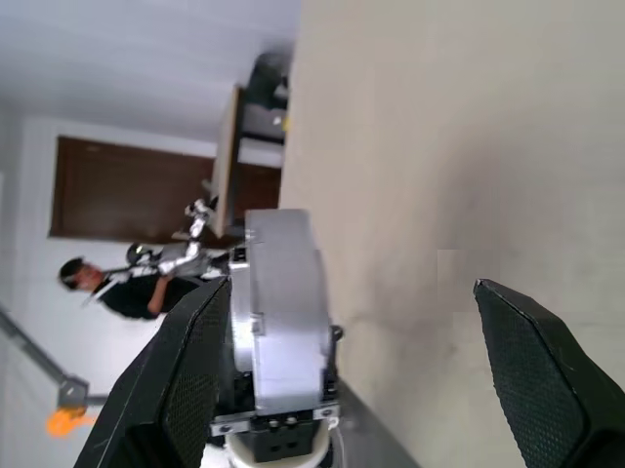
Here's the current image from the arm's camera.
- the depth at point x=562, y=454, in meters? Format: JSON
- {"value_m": 0.065}
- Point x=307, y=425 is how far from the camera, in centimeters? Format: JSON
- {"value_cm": 19.8}
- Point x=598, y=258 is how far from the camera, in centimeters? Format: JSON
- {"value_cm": 14.0}
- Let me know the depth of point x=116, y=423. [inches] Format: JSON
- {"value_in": 2.3}
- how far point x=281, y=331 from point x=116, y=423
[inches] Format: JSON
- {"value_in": 4.0}
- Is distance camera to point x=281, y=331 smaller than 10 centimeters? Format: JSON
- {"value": false}
